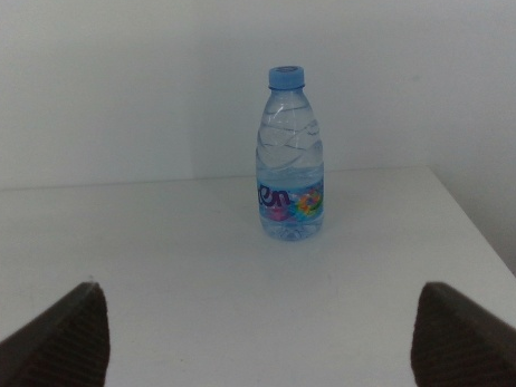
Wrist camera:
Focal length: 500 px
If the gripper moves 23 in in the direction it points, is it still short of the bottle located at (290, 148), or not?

No

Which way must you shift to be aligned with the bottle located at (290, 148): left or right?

right

